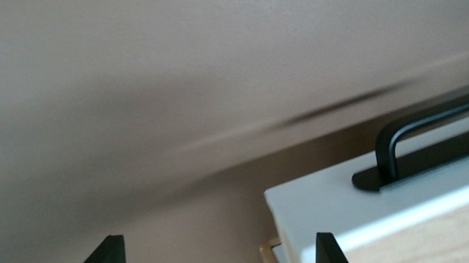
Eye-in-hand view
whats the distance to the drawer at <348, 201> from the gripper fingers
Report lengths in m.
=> Around 0.09 meters, I'd say.
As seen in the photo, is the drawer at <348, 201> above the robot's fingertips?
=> Yes.
